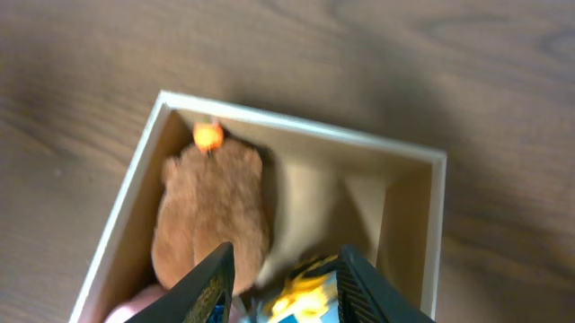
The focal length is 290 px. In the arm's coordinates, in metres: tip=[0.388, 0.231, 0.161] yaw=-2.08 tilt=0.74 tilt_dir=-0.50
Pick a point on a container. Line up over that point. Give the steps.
Container: at (354, 183)
Going straight down, the gripper lands at: (287, 259)
Gap right in the image ≈ 0.063 m
Gap up in the image ≈ 0.070 m
Image right, in the arm's axes = (cos(yaw), sin(yaw)) = (cos(-2.08), sin(-2.08)) = (-0.487, -0.873)
Image up, in the arm's axes = (-sin(yaw), cos(yaw)) = (0.873, -0.487)
Move = gap right × image right + gap up × image up = 0.063 × (-0.487, -0.873) + 0.070 × (0.873, -0.487) = (0.030, -0.089) m
Target = tip + move = (0.388, 0.231) + (0.030, -0.089) = (0.418, 0.142) m
Length of the move = √(0.030² + (-0.089)²) = 0.094 m
Lined up before moving (within 0.02 m)? 0.094 ≥ 0.02, so no
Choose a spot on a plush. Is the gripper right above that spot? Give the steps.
Plush: at (210, 213)
Going straight down, the gripper lands at: (287, 259)
Gap right in the image ≈ -0.045 m
Gap up in the image ≈ 0.027 m
Image right, in the arm's axes = (cos(yaw), sin(yaw)) = (cos(-2.08), sin(-2.08)) = (-0.487, -0.873)
Image up, in the arm's axes = (-sin(yaw), cos(yaw)) = (0.873, -0.487)
Move = gap right × image right + gap up × image up = -0.045 × (-0.487, -0.873) + 0.027 × (0.873, -0.487) = (0.045, 0.026) m
Target = tip + move = (0.388, 0.231) + (0.045, 0.026) = (0.433, 0.257) m
Length of the move = √(0.045² + 0.026²) = 0.052 m
Lined up (within 0.02 m)? 0.052 ≥ 0.02, so no
